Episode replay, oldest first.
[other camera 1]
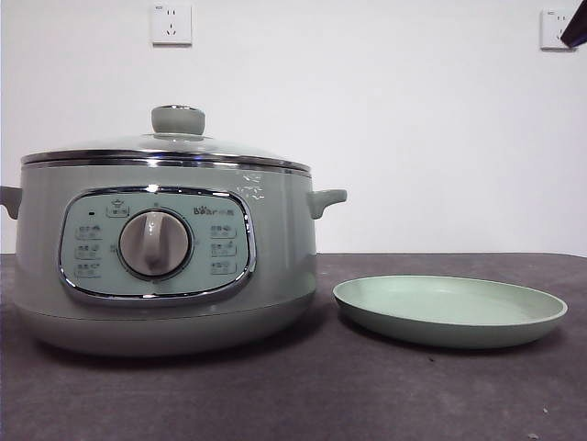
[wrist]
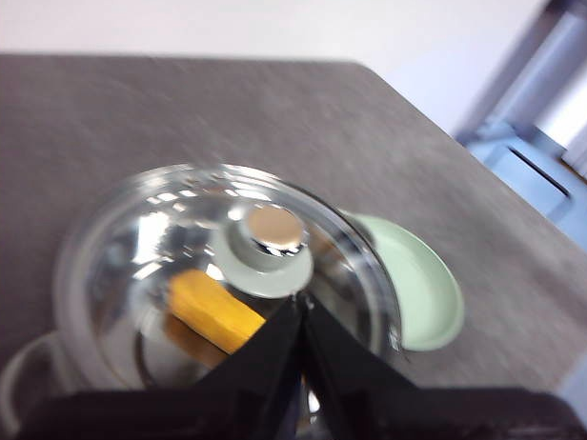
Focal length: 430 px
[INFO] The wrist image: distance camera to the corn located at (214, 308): 31 cm.
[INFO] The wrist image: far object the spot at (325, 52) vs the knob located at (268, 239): The spot at (325, 52).
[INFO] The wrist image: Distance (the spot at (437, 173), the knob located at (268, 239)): 62 cm.
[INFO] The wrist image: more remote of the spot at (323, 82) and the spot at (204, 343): The spot at (323, 82).
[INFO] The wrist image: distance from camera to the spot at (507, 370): 52 cm.
